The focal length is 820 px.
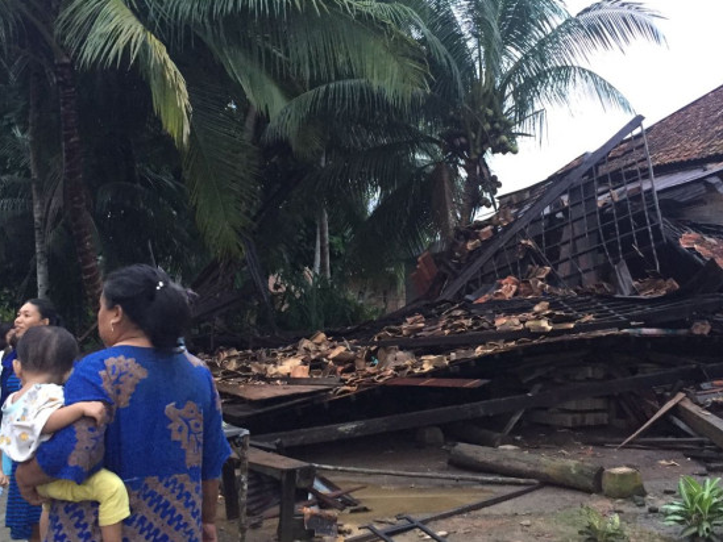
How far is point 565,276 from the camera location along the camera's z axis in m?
11.3

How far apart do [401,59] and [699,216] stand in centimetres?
729

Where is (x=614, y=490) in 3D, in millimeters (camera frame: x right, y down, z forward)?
(2004, 1737, 6487)

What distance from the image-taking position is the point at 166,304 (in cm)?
254

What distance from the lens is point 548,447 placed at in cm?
858

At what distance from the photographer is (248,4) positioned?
30.6 feet

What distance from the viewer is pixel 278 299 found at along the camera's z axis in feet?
46.4

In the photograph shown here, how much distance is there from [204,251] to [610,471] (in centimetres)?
959

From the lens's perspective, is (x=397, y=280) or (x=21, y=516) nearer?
(x=21, y=516)

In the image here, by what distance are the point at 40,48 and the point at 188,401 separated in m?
9.11

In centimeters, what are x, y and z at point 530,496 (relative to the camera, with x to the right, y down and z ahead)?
(138, 184, 669)

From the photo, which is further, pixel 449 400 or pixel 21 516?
pixel 449 400

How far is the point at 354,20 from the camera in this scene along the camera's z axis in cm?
945

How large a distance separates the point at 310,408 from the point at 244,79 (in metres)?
4.05

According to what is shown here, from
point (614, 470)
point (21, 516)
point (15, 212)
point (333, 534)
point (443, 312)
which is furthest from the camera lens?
point (15, 212)

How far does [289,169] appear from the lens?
14.7 meters

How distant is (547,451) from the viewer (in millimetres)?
8390

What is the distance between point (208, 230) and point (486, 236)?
4458 mm

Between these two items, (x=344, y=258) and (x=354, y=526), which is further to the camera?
(x=344, y=258)

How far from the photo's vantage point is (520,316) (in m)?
9.13

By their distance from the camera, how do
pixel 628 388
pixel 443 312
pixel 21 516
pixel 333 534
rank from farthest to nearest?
pixel 443 312 > pixel 628 388 > pixel 333 534 > pixel 21 516

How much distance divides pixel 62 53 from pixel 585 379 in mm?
7092

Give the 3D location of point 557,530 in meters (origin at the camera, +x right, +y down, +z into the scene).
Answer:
(1.39, 1.84, 5.79)
